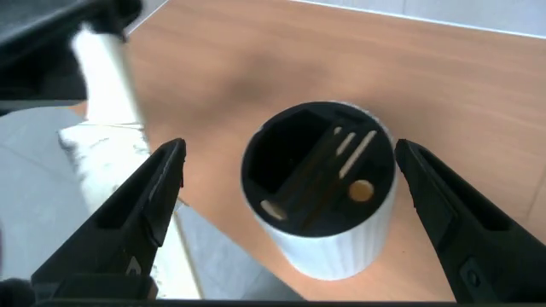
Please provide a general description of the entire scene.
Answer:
A white, cup-like container with a dark interior stands on a wood-coloured surface, with a few slender items and a small round, tan-coloured piece visible at its top. Black gripper fingers frame the view on the left and right, and a blurred white and black object appears at the upper left. Grey areas are visible beyond the edges of the surface.
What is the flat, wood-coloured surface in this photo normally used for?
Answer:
Placing or supporting items
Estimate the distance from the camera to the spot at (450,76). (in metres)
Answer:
0.513 m
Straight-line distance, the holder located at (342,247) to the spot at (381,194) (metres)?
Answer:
0.064 m
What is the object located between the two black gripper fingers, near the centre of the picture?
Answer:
A white cup-like container
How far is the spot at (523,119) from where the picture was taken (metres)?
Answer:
0.433 m
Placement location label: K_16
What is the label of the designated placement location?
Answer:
The designated placement location is labelled K_16.
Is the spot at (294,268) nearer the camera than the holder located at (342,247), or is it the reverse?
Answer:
The holder located at (342,247)
